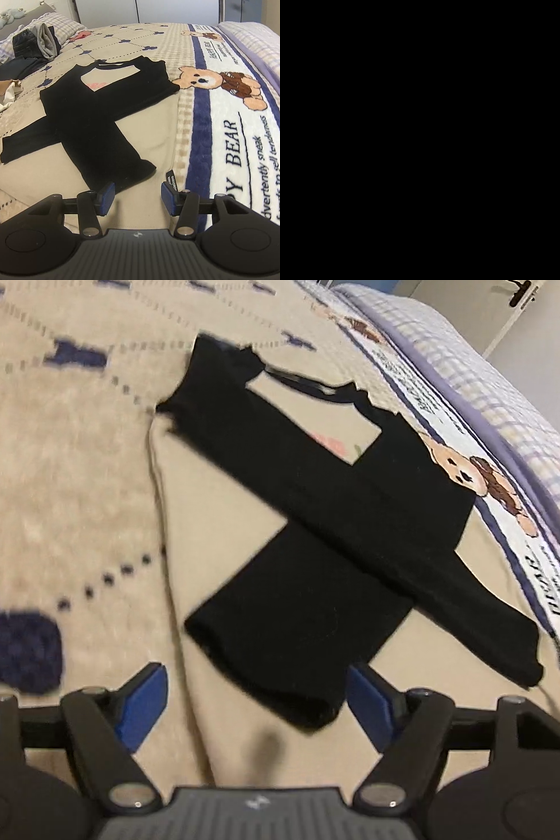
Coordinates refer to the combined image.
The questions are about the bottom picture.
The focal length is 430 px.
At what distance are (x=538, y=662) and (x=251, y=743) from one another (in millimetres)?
298

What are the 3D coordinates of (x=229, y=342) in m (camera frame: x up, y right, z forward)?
(0.277, -0.061, 0.495)

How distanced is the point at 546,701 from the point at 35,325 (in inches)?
23.80

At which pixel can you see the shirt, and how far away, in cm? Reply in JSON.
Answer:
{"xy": [375, 485], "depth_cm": 38.4}

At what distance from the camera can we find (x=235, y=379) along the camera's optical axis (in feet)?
1.22

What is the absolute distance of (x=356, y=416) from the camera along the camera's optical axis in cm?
48.4

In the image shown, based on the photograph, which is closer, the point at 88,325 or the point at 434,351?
the point at 88,325

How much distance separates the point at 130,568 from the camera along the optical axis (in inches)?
8.34

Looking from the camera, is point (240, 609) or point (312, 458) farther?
point (312, 458)

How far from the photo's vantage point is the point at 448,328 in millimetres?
1310

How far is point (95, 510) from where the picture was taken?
22.3cm

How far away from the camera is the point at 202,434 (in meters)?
0.29

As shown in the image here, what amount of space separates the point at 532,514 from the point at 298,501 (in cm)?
52.1

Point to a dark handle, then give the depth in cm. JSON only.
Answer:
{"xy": [521, 289], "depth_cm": 157.5}

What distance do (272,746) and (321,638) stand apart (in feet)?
0.24

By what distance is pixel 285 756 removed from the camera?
0.601 feet

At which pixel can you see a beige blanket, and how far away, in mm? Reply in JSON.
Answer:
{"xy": [3, 464], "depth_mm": 211}

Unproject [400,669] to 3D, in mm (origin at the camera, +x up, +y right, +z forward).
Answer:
(-69, 77, 260)

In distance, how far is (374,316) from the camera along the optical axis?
1105 mm

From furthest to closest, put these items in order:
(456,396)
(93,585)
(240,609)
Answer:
(456,396), (240,609), (93,585)
